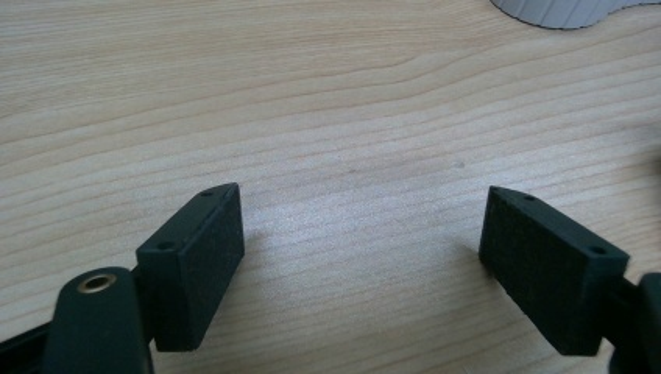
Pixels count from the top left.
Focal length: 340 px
### How far is point (x=44, y=106) from where the picture was taken?
0.130 meters, roughly.

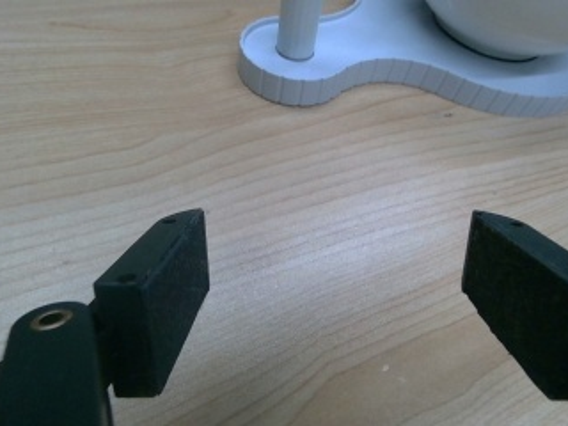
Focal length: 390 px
### How far is point (x=93, y=187) from where the picture was taken?
0.155 meters, roughly.

